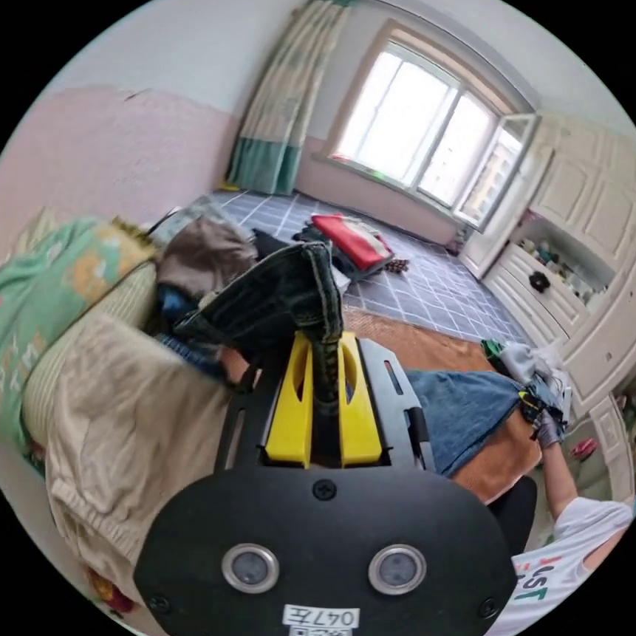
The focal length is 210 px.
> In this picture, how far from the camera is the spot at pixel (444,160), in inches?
About 93 inches.
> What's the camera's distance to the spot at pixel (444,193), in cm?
About 273 centimeters.
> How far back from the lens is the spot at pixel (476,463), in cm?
About 51 centimeters.
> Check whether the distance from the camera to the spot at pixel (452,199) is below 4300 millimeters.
Yes.
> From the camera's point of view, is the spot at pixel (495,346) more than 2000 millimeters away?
No.
